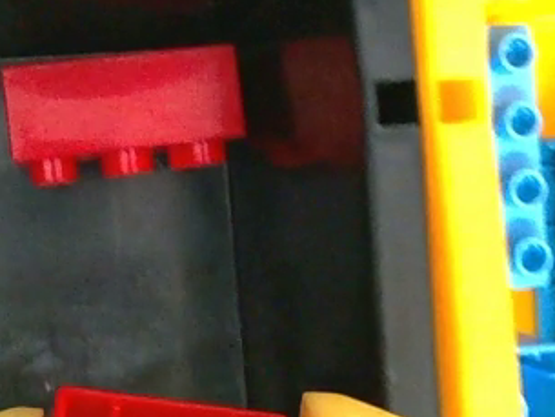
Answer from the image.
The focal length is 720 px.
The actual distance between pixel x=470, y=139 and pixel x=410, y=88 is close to 0.012 m.
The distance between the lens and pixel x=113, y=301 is 0.172 m.
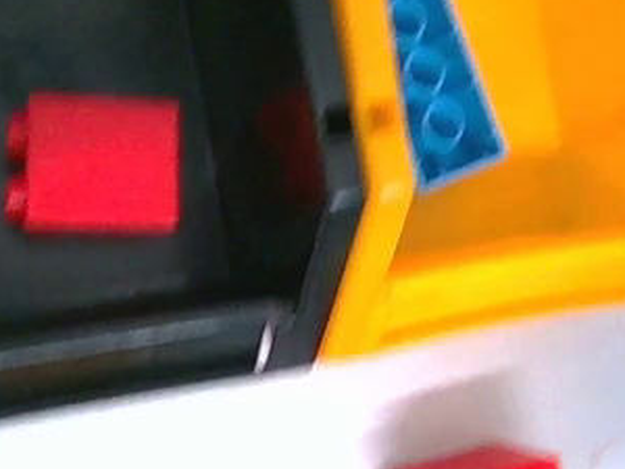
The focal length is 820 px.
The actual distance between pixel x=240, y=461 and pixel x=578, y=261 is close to 0.112 m.
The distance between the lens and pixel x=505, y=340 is 0.278 m.
